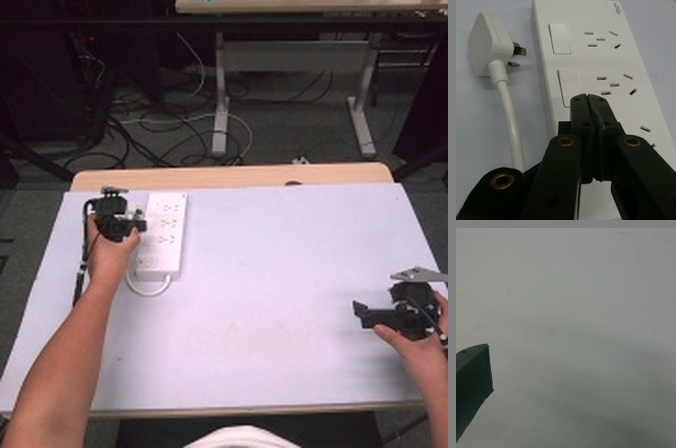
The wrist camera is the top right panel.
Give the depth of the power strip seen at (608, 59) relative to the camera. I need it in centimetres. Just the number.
16.0

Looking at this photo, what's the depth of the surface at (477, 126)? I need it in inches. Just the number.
5.6

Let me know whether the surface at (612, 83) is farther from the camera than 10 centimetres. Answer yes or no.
Yes

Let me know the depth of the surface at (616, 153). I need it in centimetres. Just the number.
7.3

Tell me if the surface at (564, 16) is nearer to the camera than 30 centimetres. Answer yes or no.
Yes

